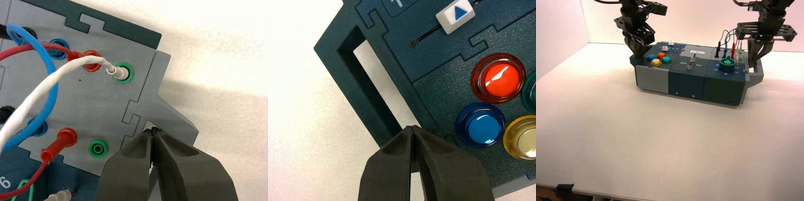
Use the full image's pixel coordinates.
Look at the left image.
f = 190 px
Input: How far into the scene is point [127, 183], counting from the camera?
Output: ~0.071 m
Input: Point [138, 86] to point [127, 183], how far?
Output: ~0.078 m
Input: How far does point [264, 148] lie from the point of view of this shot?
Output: ~0.211 m
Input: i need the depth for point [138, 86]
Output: ~0.137 m
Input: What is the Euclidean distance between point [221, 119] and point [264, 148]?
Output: ~0.060 m
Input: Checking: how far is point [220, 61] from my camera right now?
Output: ~0.199 m
